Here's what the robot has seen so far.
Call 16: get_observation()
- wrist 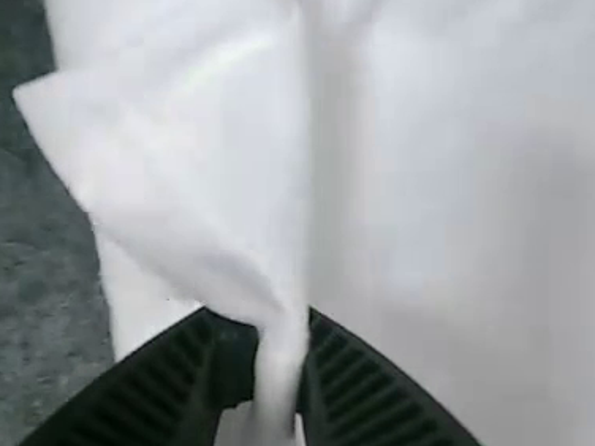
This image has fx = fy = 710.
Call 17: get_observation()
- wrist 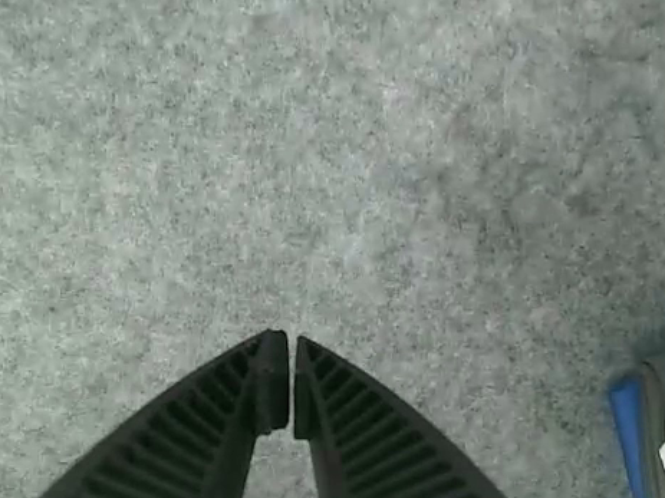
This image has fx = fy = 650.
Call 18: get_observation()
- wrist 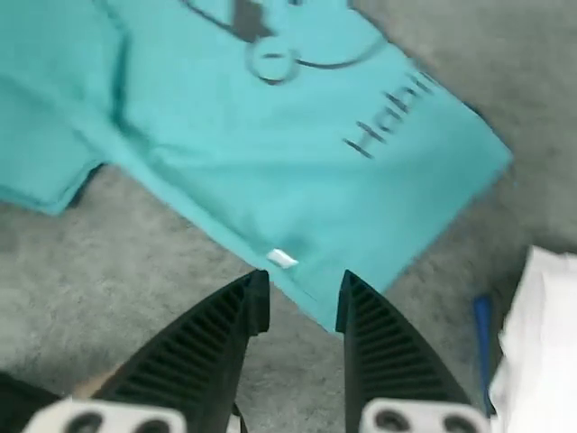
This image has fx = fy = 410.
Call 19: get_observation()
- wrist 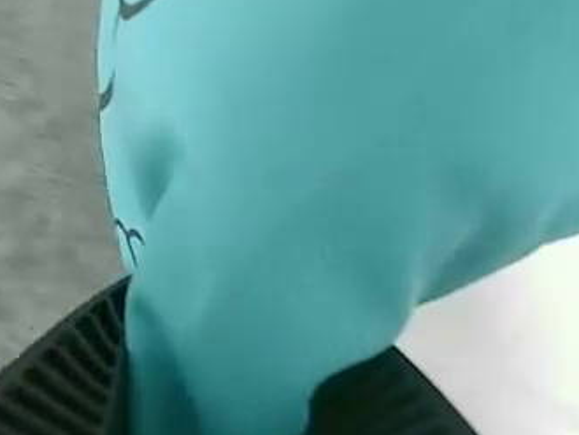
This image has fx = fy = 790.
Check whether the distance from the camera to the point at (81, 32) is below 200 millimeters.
No.
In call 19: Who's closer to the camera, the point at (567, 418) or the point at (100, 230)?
Between the point at (567, 418) and the point at (100, 230), the one more in the foreground is the point at (567, 418).
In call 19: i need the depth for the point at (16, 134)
Looking through the camera, the point at (16, 134) is about 307 millimeters away.
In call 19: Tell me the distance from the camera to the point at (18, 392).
The point at (18, 392) has a depth from the camera of 100 millimeters.
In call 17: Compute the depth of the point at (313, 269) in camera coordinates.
The point at (313, 269) lies at roughly 220 millimeters from the camera.
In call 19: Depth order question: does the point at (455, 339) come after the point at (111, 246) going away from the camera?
No.
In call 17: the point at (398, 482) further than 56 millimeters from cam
Yes.
